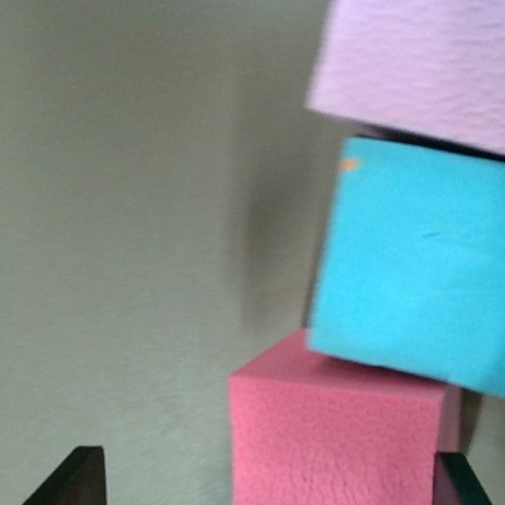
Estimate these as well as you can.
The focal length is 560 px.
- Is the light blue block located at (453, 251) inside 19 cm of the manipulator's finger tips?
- yes
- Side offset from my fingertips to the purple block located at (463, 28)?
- 5 cm right
